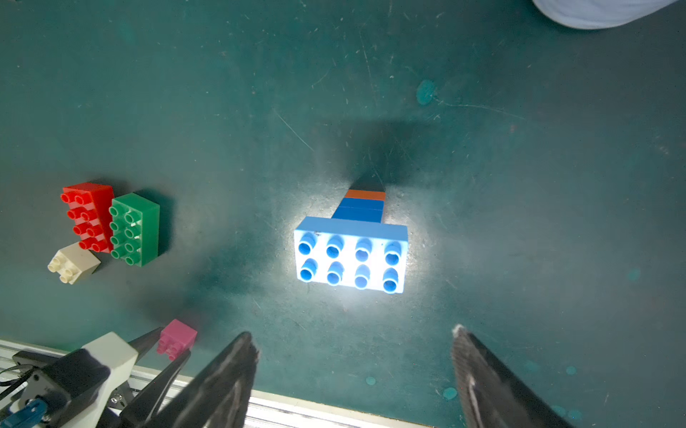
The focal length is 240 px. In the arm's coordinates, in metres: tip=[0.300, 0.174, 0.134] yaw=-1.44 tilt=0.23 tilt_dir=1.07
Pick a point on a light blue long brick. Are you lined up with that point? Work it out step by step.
Light blue long brick: pixel (351, 255)
Spot straight below the gripper: (360, 284)
Error right in the picture ≈ -0.006 m
Error up in the picture ≈ 0.015 m
Picture right, in the arm's axes = (cos(yaw), sin(yaw)) = (cos(-1.44), sin(-1.44)) = (0.130, -0.991)
Picture up, in the arm's axes = (-sin(yaw), cos(yaw)) = (0.991, 0.130)
Move = error right × picture right + error up × picture up = -0.006 × (0.130, -0.991) + 0.015 × (0.991, 0.130) = (0.014, 0.008) m
Target = tip + move = (0.300, 0.174) + (0.014, 0.008) = (0.314, 0.182) m
Distance to move = √(0.014² + 0.008²) = 0.016 m
Lined up (within 0.02 m)? 0.016 < 0.02, so yes
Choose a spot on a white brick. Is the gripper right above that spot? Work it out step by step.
White brick: pixel (73, 263)
Spot straight below the gripper: (360, 284)
Error right in the picture ≈ -0.342 m
Error up in the picture ≈ -0.064 m (measured in the arm's xy plane; from this camera angle, the point appears above the landing spot)
Picture right, in the arm's axes = (cos(yaw), sin(yaw)) = (cos(-1.44), sin(-1.44)) = (0.130, -0.991)
Picture up, in the arm's axes = (-sin(yaw), cos(yaw)) = (0.991, 0.130)
Move = error right × picture right + error up × picture up = -0.342 × (0.130, -0.991) + (-0.064) × (0.991, 0.130) = (-0.108, 0.331) m
Target = tip + move = (0.300, 0.174) + (-0.108, 0.331) = (0.192, 0.505) m
Distance to move = √((-0.108)² + 0.331²) = 0.348 m
Lined up (within 0.02 m)? 0.348 ≥ 0.02, so no
